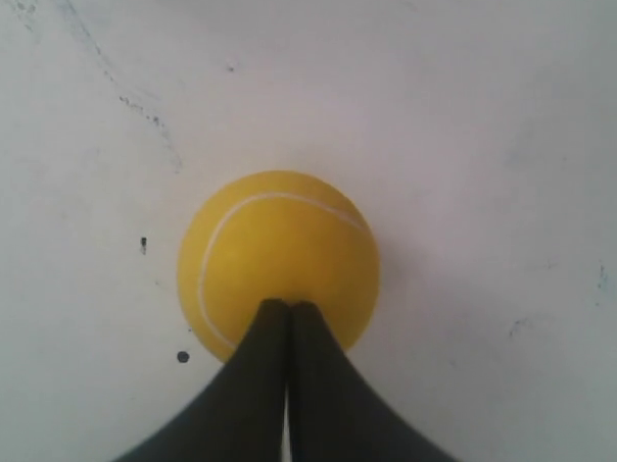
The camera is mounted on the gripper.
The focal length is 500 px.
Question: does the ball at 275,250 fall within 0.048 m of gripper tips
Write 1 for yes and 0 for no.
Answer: 1

